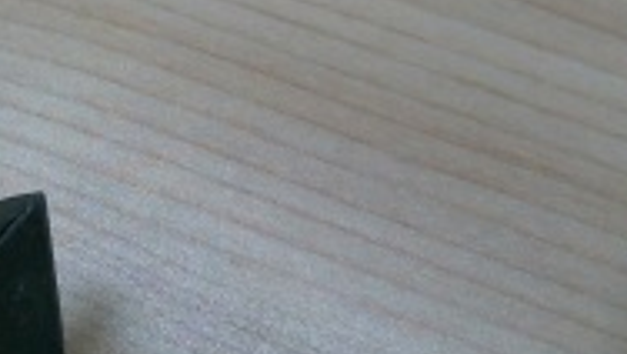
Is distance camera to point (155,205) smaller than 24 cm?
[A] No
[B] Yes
B
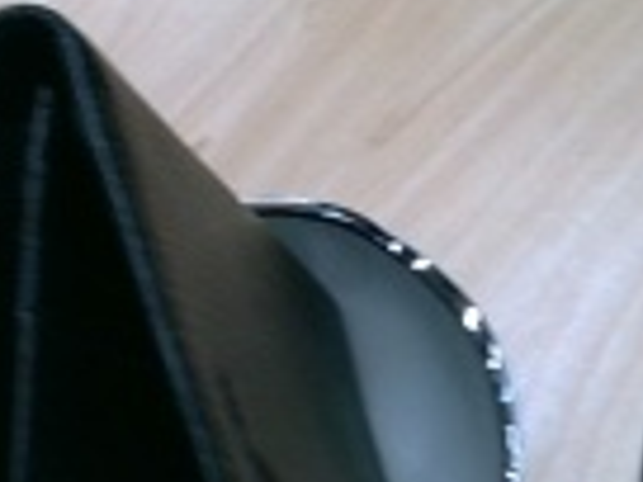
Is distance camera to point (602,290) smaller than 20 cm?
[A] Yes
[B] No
B
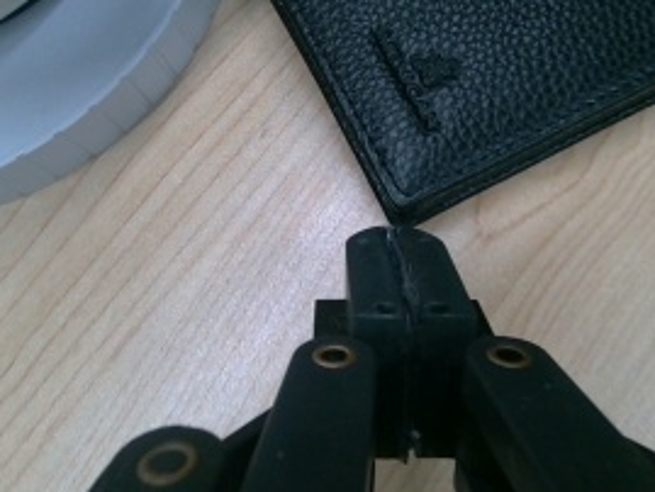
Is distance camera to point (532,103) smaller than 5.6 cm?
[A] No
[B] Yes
A
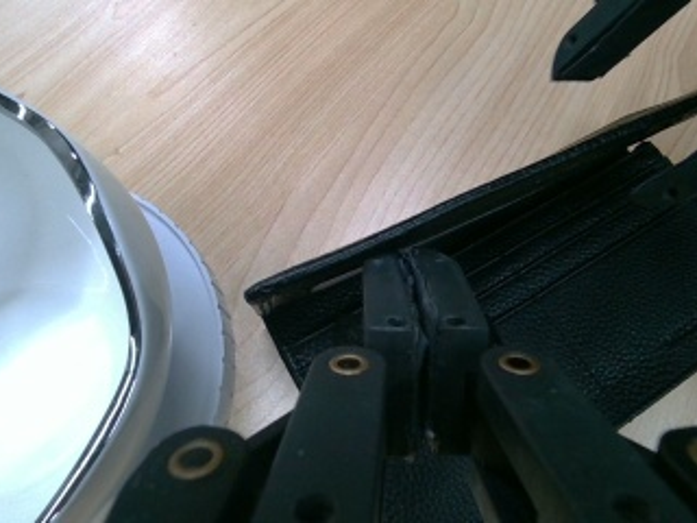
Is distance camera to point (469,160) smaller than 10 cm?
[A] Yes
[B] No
B
